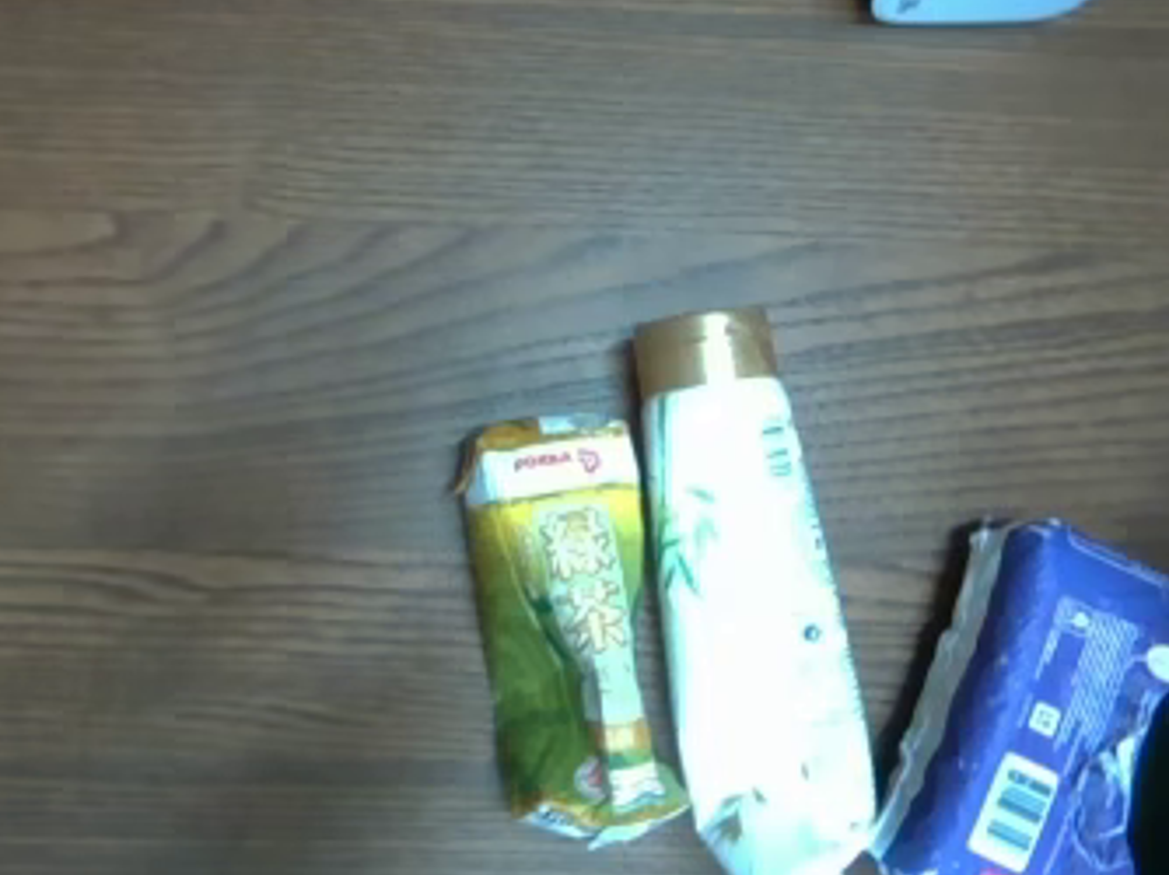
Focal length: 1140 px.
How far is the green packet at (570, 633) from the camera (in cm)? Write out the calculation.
True span: about 13.5 cm
Opposite edges: (540, 421), (601, 844)
Span in pixels = sqrt((601 - 540)^2 + (844 - 421)^2) = 427 px
Distance = focal length * true span / span in pixels = 1140 * 13.5 / 427 = 36.0 cm
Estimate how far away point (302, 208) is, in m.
0.42
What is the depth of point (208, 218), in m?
0.42
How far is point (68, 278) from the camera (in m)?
0.41
